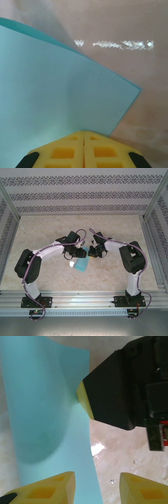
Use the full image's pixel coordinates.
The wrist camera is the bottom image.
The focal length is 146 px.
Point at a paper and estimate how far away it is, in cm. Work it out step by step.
Location: (43, 402)
Opposite edges: (11, 428), (89, 420)
Size in the image = sqrt((89 - 11)^2 + (428 - 420)^2) = 78 px
Actual size ≈ 7.9 cm
Distance = focal length * actual size / size in the image = 146 * 7.9 / 78 = 14.8 cm
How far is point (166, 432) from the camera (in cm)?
8.3
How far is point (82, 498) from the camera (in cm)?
18.0
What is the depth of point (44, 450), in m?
0.15
